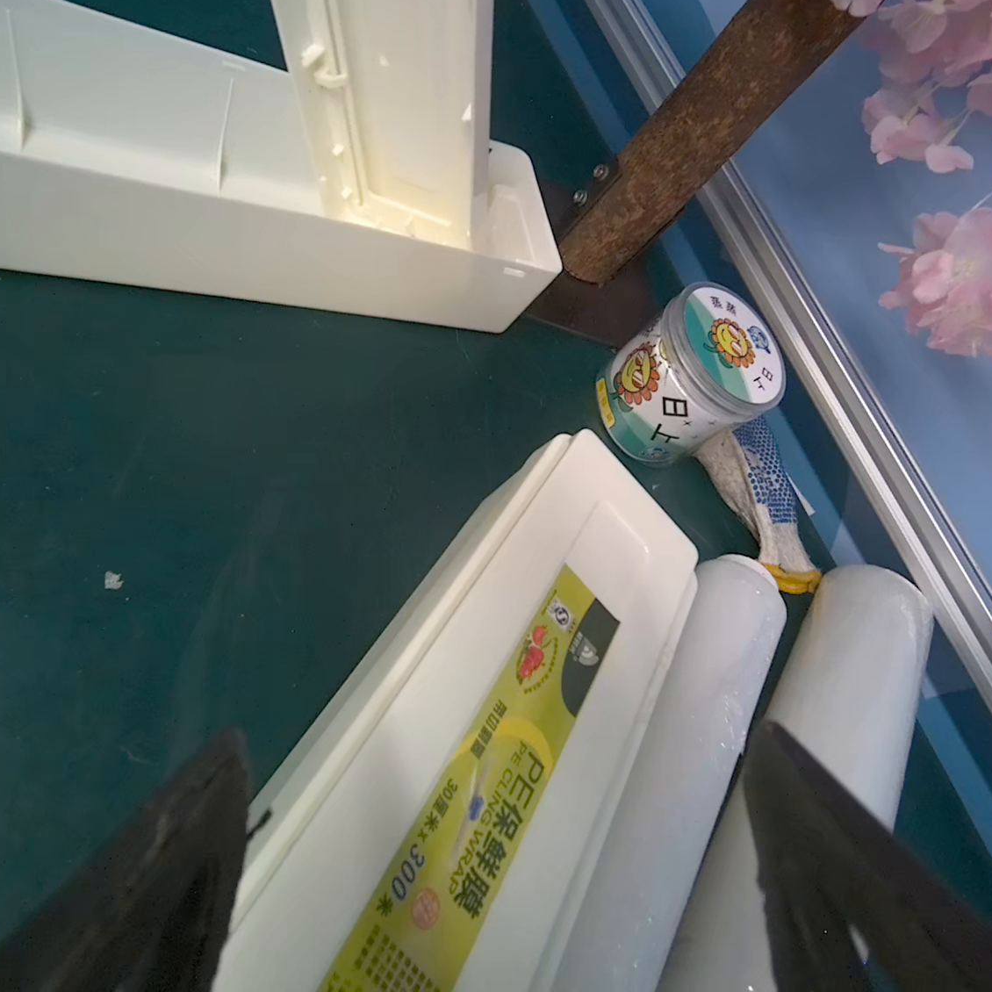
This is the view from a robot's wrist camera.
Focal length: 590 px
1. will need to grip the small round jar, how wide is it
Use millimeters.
approx. 74 mm
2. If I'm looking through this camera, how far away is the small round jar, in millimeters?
approx. 343 mm
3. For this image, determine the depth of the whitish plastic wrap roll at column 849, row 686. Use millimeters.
approx. 340 mm
